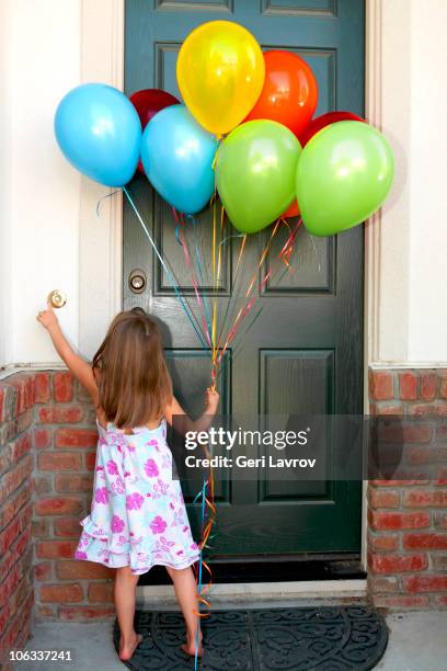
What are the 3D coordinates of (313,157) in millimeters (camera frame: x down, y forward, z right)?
(-515, 1703, 262)

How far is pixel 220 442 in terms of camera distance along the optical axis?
249 centimetres

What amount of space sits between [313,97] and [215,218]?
636 millimetres

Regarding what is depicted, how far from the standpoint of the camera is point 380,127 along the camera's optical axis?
2.31 meters

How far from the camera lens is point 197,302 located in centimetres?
241

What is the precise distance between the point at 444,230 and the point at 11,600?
2.08m

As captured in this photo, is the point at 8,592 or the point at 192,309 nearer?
the point at 8,592

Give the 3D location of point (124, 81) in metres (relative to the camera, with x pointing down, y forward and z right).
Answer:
(-1.00, 2.33, -0.39)

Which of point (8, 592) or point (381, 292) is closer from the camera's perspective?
point (8, 592)

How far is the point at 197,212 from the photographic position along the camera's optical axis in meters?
2.23

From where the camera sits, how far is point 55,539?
2.26 m

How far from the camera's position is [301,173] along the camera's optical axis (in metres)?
1.74

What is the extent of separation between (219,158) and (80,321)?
0.85 meters

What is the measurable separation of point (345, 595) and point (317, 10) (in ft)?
7.83

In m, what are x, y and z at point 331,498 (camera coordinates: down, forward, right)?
(0.69, 2.49, 0.46)

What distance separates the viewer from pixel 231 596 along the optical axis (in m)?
2.39

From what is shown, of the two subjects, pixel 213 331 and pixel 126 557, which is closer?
pixel 126 557

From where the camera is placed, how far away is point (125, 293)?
93.6 inches

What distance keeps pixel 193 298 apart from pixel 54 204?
0.65 metres

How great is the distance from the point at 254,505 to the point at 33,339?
113cm

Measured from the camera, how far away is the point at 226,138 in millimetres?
1836
